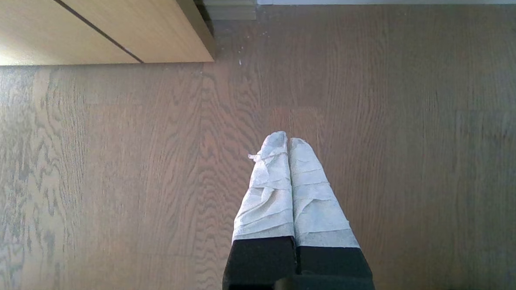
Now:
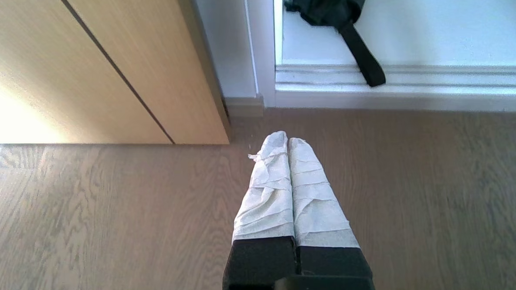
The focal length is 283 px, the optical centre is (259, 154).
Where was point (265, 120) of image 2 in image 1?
[259, 24]
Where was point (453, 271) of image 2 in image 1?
[470, 209]
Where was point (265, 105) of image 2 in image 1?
[259, 2]
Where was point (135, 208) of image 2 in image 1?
[108, 146]
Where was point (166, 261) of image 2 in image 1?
[153, 204]
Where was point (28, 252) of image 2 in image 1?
out of view
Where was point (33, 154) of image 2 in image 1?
out of view
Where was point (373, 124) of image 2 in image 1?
[403, 27]
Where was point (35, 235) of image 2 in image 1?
[2, 180]
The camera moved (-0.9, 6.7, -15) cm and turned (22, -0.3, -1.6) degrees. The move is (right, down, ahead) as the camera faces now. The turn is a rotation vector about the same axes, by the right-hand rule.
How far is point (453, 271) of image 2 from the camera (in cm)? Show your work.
Match in image 1: (470, 209)
Lens distortion: small
With the camera's turn undone = (470, 209) rotated by (-22, 0.3, 1.6) degrees = (506, 346)
Parallax in y = 346 − 271 = 75 px
Pixels from centre = 346 − 154 = 192 px
Depth = (focal length × move down − pixels from centre × move ahead) / parallax = (283 × 6.7 − 192 × (-15)) / 75 = (1896.1 − (-2880)) / 75 = 4776.1 / 75 = 63.7 cm
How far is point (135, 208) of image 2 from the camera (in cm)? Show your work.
Match in image 1: (108, 146)
Lens distortion: small
With the camera's turn undone = (108, 146) rotated by (-22, 0.3, 1.6) degrees = (99, 254)
Parallax in y = 254 − 208 = 46 px
Pixels from centre = 254 − 154 = 100 px
Depth = (focal length × move down − pixels from centre × move ahead) / parallax = (283 × 6.7 − 100 × (-15)) / 46 = (1896.1 − (-1500)) / 46 = 3396.1 / 46 = 73.8 cm
